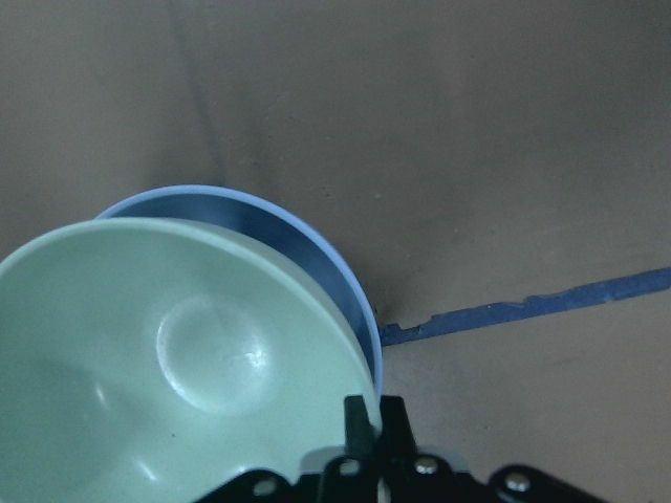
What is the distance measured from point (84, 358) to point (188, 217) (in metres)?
0.071

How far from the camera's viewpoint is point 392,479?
0.367 feet

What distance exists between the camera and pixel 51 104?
0.229 meters

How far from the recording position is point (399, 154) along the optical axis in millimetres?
213

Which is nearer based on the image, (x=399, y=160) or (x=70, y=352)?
(x=70, y=352)

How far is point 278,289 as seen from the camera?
0.172 meters

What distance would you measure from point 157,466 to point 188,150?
13.8 cm

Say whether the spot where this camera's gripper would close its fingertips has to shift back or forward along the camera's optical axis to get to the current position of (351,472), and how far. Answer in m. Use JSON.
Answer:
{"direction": "back", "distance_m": 0.049}

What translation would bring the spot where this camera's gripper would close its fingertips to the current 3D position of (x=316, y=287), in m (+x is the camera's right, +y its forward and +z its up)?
(-0.019, 0.001, 0.047)

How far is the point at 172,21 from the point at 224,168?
68 millimetres

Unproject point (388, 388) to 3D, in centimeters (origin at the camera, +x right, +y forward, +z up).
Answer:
(2.3, 23.6, -6.8)

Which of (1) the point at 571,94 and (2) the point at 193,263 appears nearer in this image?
(2) the point at 193,263

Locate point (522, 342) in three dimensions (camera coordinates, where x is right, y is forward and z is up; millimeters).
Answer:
(83, 223, -43)

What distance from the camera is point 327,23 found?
207mm

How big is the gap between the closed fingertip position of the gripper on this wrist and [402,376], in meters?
0.076

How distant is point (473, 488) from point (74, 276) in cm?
13.9

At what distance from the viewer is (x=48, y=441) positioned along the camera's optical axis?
0.174 m

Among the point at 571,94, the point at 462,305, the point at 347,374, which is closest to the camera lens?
the point at 347,374

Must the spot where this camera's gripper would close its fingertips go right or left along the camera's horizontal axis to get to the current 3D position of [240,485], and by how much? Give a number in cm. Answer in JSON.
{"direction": "left", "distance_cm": 3.3}

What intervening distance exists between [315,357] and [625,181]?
149 millimetres

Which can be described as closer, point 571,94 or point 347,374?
point 347,374

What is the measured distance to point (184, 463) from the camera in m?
0.199

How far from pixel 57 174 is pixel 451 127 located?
0.189 m

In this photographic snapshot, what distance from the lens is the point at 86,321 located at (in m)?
0.179

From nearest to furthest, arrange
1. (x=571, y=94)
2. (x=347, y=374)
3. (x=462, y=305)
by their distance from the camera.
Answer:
(x=347, y=374) < (x=571, y=94) < (x=462, y=305)

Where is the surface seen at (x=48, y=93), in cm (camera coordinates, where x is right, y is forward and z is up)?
(-13.9, 22.9, 7.3)

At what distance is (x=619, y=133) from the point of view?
20.1cm
